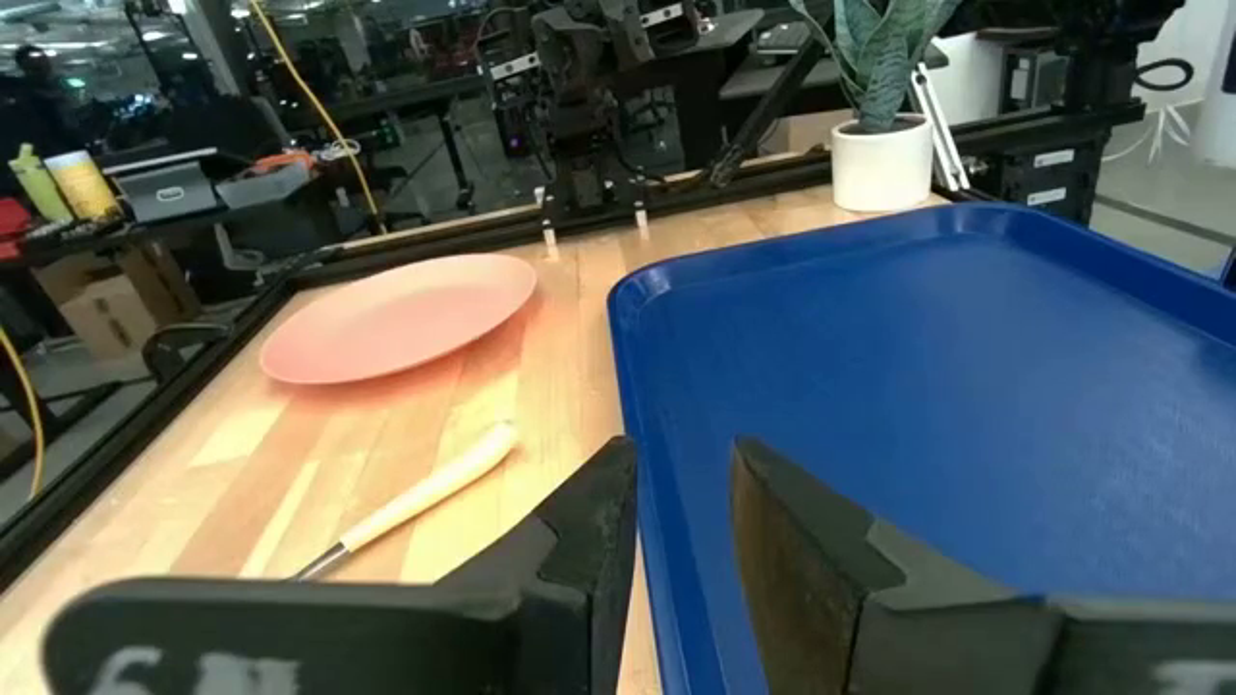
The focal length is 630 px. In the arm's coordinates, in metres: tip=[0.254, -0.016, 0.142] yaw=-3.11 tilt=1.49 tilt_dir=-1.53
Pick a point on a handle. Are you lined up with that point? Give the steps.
Handle: pixel (474, 464)
Spot straight below the gripper: below the picture
Gap right in the picture ≈ -0.119 m
Gap up in the picture ≈ 0.210 m
Picture right, in the arm's axes = (cos(yaw), sin(yaw)) = (cos(-3.11), sin(-3.11)) = (-1.000, -0.032)
Picture up, in the arm's axes = (-sin(yaw), cos(yaw)) = (0.032, -1.000)
Move = gap right · picture right + gap up · picture up = -0.119 · (-1.000, -0.032) + 0.210 · (0.032, -1.000) = (0.126, -0.206) m
New position = tip + move = (0.254, -0.016) + (0.126, -0.206) = (0.380, -0.222) m
Distance to move = √(0.126² + (-0.206)²) = 0.241 m
Lined up (within 0.02 m)? 0.241 ≥ 0.02, so no
